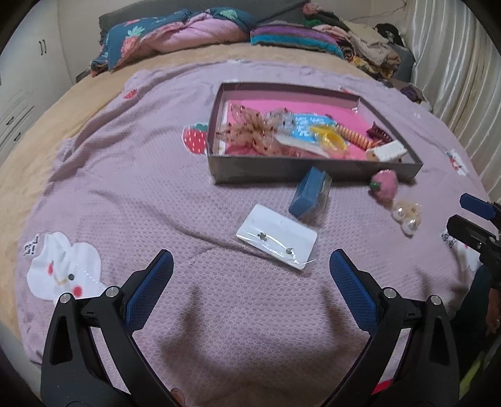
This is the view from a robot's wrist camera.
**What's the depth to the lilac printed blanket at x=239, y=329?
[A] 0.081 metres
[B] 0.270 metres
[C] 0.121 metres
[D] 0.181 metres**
C

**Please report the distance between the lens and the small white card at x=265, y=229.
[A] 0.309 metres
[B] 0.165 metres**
B

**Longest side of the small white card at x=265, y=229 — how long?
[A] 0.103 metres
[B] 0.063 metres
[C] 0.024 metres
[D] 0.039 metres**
B

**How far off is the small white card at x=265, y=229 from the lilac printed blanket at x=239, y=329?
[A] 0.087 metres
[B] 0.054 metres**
A

